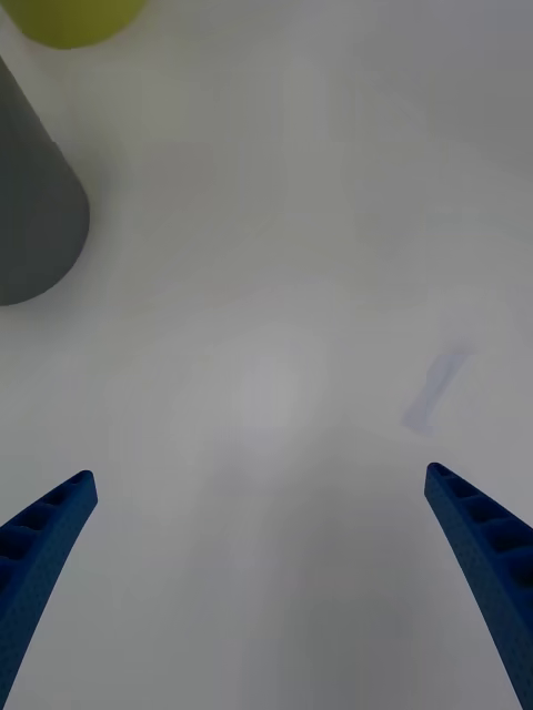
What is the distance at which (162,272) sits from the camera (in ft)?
1.293

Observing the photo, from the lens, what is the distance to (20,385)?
381 mm

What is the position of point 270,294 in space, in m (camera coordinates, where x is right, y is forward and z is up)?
(0.005, 0.386, 0.056)

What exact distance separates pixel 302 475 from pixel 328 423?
0.157ft

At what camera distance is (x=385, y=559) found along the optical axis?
0.345m

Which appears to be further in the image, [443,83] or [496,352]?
[443,83]

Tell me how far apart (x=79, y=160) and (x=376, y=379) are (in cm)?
34.8

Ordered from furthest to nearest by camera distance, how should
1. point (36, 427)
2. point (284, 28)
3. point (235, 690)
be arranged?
point (284, 28) > point (36, 427) > point (235, 690)

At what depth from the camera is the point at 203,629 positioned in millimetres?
342

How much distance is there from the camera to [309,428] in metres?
0.365

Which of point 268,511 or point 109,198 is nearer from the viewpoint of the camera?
point 268,511

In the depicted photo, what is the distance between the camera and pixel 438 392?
36.6 cm

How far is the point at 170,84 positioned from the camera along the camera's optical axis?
0.427 meters

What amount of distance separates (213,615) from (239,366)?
7.88 inches

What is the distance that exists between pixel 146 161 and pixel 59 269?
0.131 metres

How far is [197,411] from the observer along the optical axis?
1.218ft

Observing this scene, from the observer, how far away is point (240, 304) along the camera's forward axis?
1.264 feet

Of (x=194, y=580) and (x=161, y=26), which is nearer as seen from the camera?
(x=194, y=580)

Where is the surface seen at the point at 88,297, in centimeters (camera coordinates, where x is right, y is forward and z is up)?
(-16.0, 39.3, 5.4)

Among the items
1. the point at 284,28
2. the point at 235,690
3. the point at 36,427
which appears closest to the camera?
the point at 235,690

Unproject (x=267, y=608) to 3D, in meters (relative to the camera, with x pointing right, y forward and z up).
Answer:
(0.002, 0.343, -0.199)

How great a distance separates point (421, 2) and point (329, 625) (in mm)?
581

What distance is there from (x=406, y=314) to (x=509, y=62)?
27.5 centimetres
